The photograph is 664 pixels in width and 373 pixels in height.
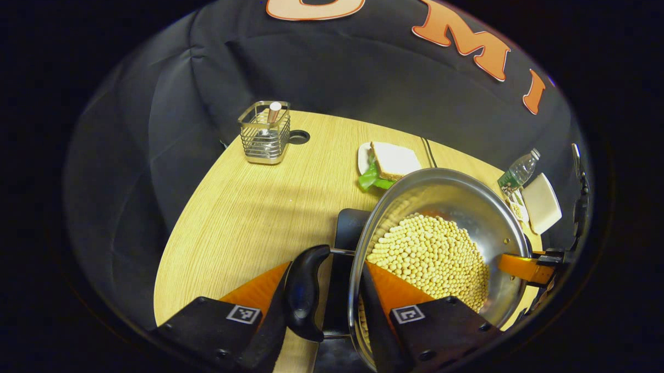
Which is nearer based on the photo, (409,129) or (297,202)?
(297,202)

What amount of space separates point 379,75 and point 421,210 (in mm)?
432

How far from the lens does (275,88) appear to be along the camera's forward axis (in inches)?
18.99

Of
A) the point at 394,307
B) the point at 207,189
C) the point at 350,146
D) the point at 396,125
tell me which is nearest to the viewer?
the point at 394,307

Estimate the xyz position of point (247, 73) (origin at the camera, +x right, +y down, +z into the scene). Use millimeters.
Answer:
(-278, -444, 430)

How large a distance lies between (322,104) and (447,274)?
590mm

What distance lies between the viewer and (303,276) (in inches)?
4.22

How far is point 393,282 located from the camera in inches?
3.90

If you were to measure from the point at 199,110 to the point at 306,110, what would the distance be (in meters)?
0.42

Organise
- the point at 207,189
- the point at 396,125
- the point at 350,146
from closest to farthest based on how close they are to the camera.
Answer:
the point at 207,189 → the point at 350,146 → the point at 396,125

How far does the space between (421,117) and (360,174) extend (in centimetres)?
35.8

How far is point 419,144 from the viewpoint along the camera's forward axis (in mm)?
456

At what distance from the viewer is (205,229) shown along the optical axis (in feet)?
0.72

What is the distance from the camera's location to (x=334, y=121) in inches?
18.20

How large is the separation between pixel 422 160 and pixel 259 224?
408 mm

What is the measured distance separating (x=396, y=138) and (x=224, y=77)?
2.060 feet

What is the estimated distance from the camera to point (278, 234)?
0.788 ft

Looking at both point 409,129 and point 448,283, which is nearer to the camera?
point 448,283

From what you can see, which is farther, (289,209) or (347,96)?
(347,96)

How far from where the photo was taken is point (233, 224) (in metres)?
0.24

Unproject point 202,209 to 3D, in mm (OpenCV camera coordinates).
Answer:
(-223, 43, 241)

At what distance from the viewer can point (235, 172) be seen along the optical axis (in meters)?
0.30

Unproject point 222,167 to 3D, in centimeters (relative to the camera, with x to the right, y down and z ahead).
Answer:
(-22.1, -4.5, 30.6)
